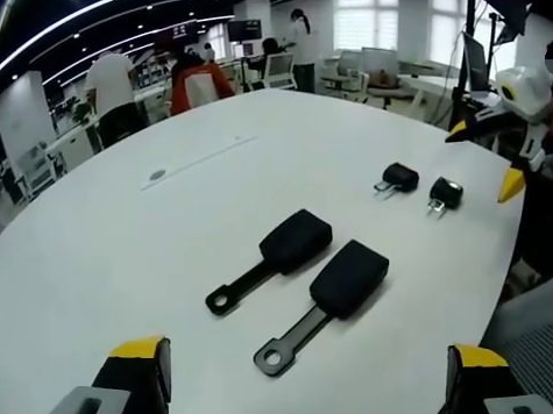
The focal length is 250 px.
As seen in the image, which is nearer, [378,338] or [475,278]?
[378,338]

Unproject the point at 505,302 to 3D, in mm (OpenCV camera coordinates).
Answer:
(256, 103, 169)

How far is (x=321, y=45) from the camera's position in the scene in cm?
416.7

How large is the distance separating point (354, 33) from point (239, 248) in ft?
17.26

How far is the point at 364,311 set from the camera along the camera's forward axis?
20.4 cm

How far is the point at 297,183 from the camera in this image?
0.38 metres

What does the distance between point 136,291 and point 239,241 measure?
0.14 metres

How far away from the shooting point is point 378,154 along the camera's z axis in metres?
0.45

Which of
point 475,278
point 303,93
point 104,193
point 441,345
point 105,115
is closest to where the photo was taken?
point 441,345

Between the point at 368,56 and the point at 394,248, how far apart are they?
348.2cm

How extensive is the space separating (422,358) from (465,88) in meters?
1.04

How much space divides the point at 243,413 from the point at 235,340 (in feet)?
0.23

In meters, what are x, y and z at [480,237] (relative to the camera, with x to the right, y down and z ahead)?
(0.277, 0.036, 0.249)

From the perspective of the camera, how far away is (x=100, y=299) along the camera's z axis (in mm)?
239

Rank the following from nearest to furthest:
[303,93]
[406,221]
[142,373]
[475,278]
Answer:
1. [142,373]
2. [475,278]
3. [406,221]
4. [303,93]

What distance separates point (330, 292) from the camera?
201 millimetres

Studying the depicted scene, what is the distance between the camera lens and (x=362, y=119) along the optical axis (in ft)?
2.04

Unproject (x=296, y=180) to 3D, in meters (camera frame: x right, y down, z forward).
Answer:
(0.031, -0.042, 0.389)

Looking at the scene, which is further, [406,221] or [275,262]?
[406,221]

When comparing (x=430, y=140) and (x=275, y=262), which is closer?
(x=275, y=262)

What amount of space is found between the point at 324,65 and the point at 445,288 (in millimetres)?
4786

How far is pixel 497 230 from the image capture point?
0.25 metres

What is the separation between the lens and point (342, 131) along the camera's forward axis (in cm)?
54.3
